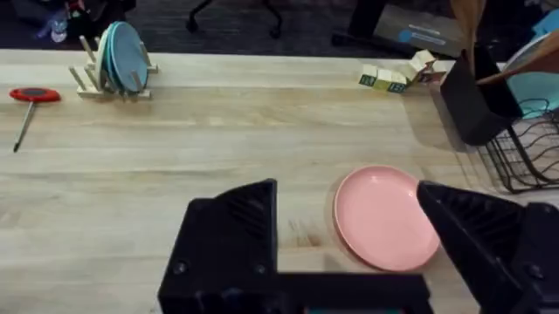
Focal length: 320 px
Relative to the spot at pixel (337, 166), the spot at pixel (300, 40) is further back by 1.411 meters.
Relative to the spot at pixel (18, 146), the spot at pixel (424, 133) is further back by 0.092 meters.
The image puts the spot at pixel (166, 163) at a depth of 0.551 meters.
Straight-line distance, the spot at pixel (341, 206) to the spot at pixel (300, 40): 1.671 meters.
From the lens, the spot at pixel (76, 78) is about 0.577 meters away.
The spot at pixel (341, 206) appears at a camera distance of 0.540 meters.
